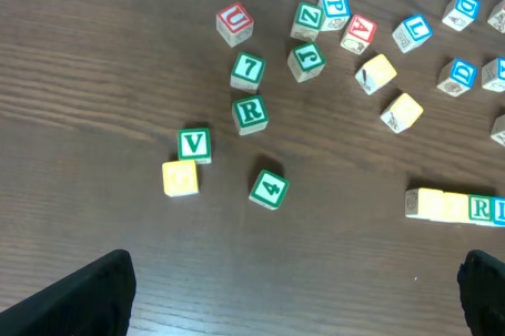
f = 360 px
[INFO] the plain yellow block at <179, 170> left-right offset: left 0.109 m
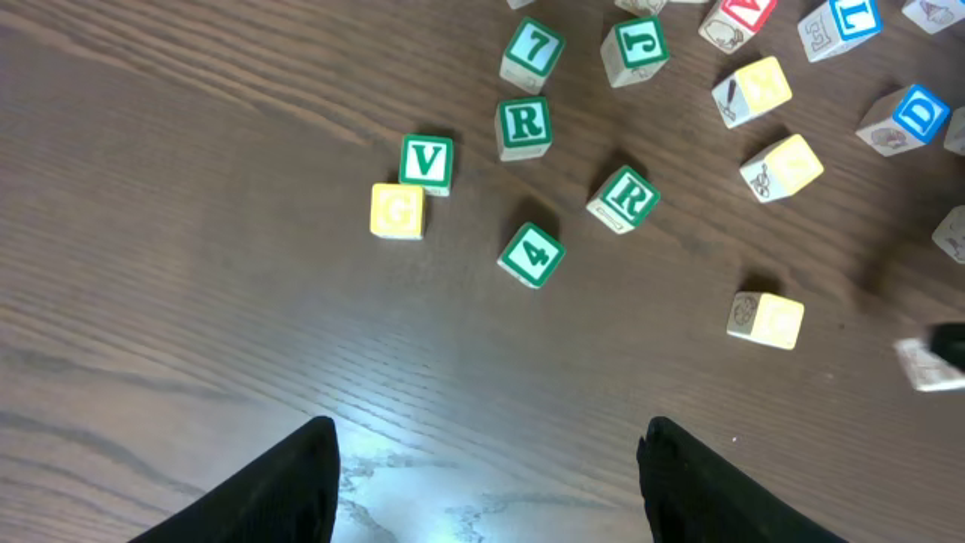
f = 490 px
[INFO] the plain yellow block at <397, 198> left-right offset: left 0.053 m
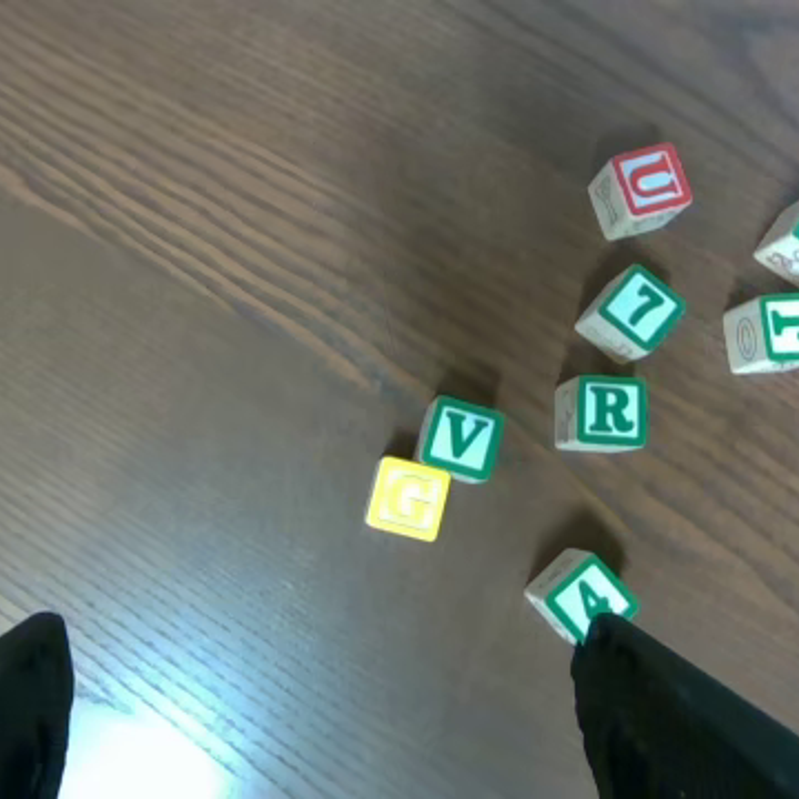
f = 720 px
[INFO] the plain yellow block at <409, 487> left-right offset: right 0.039 m
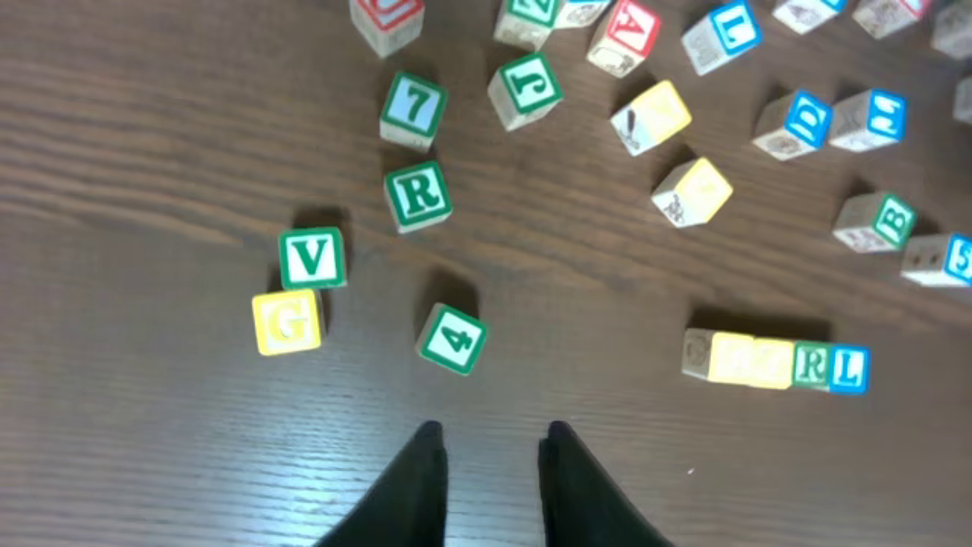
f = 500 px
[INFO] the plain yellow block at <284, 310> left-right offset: left 0.103 m
